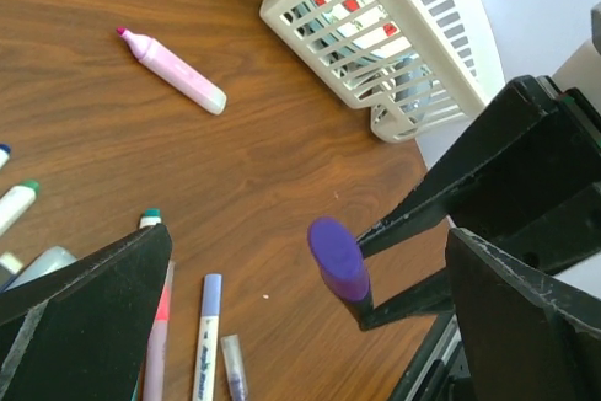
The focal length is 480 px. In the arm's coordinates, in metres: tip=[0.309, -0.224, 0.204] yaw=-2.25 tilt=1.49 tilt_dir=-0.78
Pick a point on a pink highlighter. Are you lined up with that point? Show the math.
Pink highlighter: at (148, 51)
Where the gripper would land if lowered straight down: (32, 340)
Error right in the picture ≈ 0.007 m
Error up in the picture ≈ 0.210 m
Picture right, in the arm's axes = (cos(yaw), sin(yaw)) = (cos(-2.25), sin(-2.25)) = (-0.628, -0.778)
Picture up, in the arm's axes = (-sin(yaw), cos(yaw)) = (0.778, -0.628)
Move = error right × picture right + error up × picture up = 0.007 × (-0.628, -0.778) + 0.210 × (0.778, -0.628) = (0.159, -0.137) m
New position = tip + move = (0.309, -0.224) + (0.159, -0.137) = (0.468, -0.361) m
Length of the move = √(0.159² + (-0.137)²) = 0.210 m
Lined up (within 0.02 m)? 0.210 ≥ 0.02, so no
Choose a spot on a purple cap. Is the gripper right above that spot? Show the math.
Purple cap: at (333, 247)
Where the gripper would land if lowered straight down: (32, 340)
Error right in the picture ≈ 0.021 m
Error up in the picture ≈ 0.006 m
Picture right, in the arm's axes = (cos(yaw), sin(yaw)) = (cos(-2.25), sin(-2.25)) = (-0.628, -0.778)
Picture up, in the arm's axes = (-sin(yaw), cos(yaw)) = (0.778, -0.628)
Move = error right × picture right + error up × picture up = 0.021 × (-0.628, -0.778) + 0.006 × (0.778, -0.628) = (-0.009, -0.020) m
New position = tip + move = (0.309, -0.224) + (-0.009, -0.020) = (0.300, -0.244) m
Length of the move = √((-0.009)² + (-0.020)²) = 0.022 m
Lined up (within 0.02 m)? 0.022 ≥ 0.02, so no
